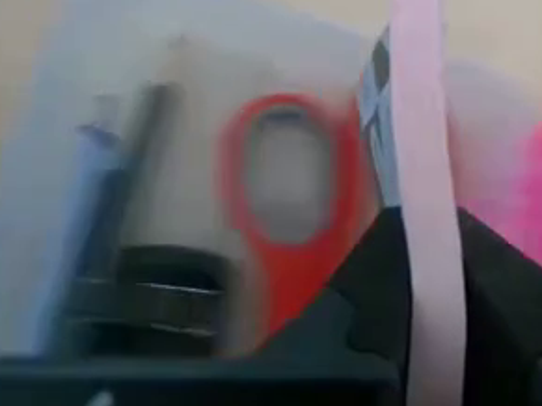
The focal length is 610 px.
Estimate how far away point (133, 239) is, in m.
0.18
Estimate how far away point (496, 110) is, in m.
0.20
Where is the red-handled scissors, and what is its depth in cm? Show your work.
Location: (298, 246)
Opposite edges: (230, 214), (356, 214)
Size in pixels = 356 - 230 = 126 px
Real size ≈ 3.8 cm
Depth = focal length * real size / size in pixels = 610 * 3.8 / 126 = 18.4 cm
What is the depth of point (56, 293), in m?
0.18
